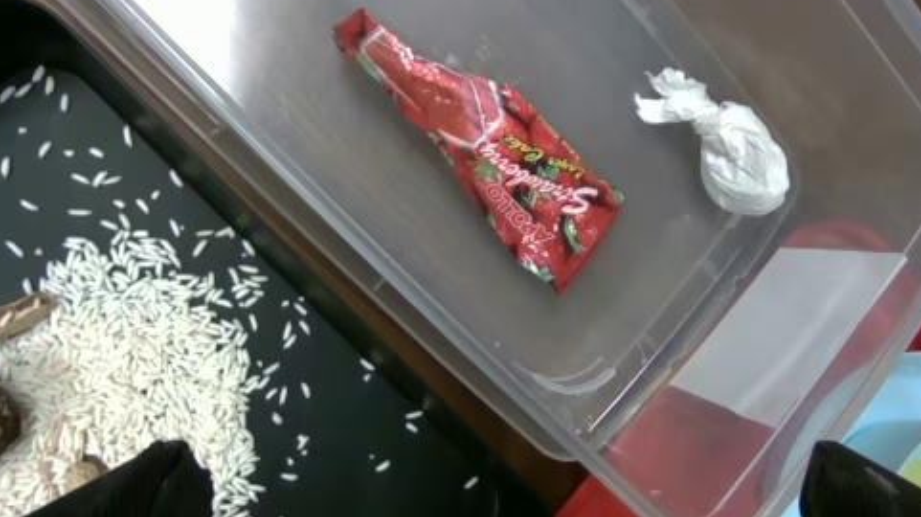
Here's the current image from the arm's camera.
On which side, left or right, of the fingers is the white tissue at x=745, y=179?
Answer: Right
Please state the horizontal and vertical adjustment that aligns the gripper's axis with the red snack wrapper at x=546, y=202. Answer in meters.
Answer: 0.018m right, 0.022m down
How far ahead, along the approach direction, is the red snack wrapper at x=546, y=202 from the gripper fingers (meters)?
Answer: 0.172m
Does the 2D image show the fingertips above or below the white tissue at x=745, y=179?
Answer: Below
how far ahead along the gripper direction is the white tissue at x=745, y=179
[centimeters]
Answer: 18.9cm
